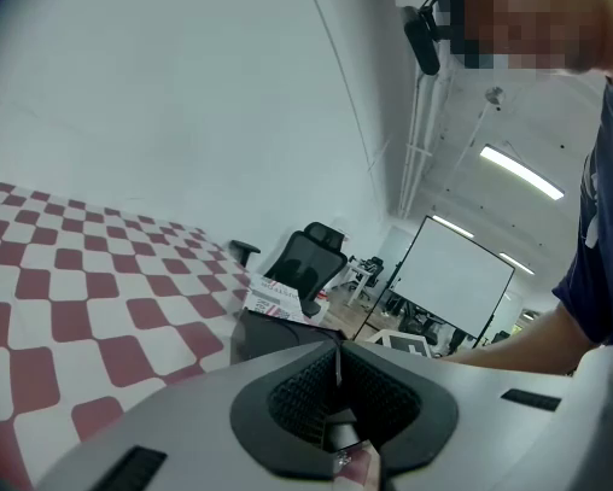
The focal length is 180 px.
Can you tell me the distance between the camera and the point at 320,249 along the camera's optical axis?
55.54 inches

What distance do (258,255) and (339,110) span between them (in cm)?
130.2

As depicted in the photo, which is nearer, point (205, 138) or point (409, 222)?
point (205, 138)

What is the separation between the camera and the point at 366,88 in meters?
1.307

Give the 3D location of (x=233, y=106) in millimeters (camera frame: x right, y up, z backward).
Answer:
(-350, 622, -705)

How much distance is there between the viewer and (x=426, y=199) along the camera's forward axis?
3882mm

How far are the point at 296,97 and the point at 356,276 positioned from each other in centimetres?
421.7

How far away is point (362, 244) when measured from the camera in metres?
3.784

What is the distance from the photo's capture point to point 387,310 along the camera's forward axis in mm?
3886

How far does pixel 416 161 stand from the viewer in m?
2.373

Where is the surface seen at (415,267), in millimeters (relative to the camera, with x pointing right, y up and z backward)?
(1086, -219, -1611)

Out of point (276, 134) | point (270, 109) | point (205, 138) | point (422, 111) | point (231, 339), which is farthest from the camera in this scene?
point (422, 111)

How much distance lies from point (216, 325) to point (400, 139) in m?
3.472

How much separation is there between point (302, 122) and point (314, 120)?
125mm

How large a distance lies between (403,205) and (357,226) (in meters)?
1.746

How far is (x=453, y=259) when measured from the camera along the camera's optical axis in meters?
1.461

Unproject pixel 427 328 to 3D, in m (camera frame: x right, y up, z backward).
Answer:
(1.597, -1.138, -1.980)

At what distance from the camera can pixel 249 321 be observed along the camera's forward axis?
12.53 inches

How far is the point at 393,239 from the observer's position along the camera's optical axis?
4.142 metres

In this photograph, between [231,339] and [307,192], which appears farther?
[307,192]

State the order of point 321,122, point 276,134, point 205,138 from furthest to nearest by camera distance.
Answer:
point 321,122
point 276,134
point 205,138

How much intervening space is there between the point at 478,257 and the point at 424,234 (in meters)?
0.633

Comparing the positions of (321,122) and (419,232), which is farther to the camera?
(419,232)
